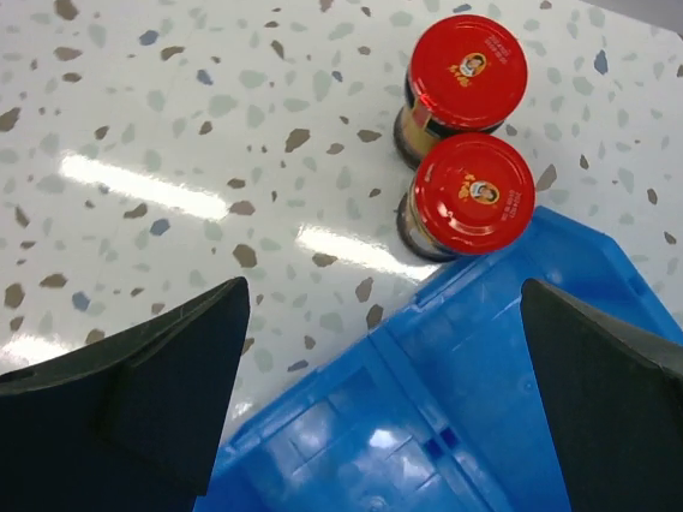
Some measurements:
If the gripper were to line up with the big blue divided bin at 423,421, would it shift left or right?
The answer is right.

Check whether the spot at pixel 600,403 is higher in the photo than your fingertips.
No.

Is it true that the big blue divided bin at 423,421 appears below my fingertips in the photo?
Yes.

